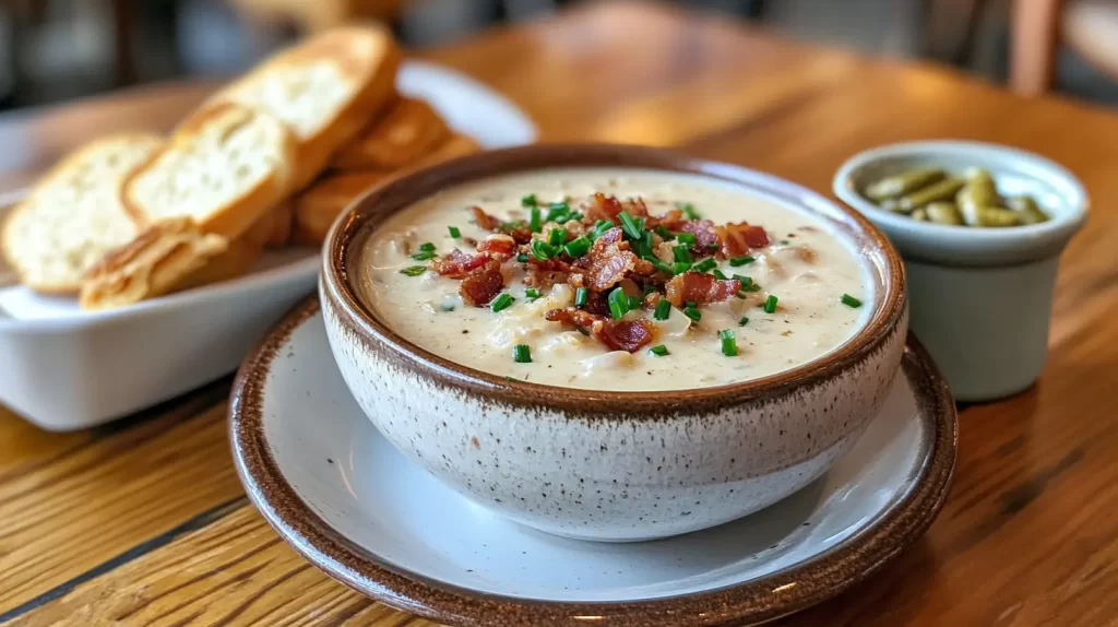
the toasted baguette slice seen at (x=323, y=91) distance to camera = 23.8 inches
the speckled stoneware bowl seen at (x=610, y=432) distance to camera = 14.6 inches
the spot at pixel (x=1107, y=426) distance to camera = 18.8 inches
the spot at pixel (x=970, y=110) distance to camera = 29.0 inches
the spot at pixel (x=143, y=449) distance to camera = 18.5 inches
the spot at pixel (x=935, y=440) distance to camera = 16.8 inches
